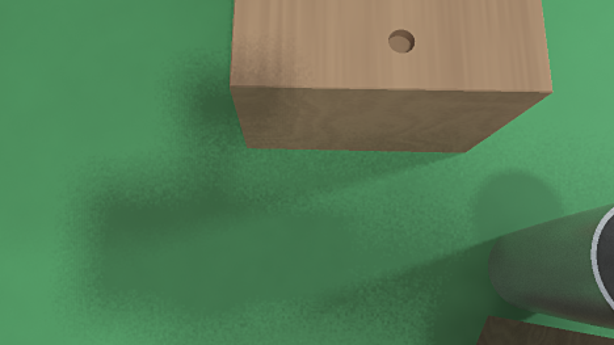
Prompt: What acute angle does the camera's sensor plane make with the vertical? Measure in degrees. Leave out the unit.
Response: 76

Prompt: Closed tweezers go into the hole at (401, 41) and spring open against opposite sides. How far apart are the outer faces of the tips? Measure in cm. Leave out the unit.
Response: 1

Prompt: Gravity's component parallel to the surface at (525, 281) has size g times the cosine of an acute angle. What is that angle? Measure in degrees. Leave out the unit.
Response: 3

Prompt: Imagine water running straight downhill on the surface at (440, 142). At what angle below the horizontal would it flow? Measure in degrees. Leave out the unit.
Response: 90

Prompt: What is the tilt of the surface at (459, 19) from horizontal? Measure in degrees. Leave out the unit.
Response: 0

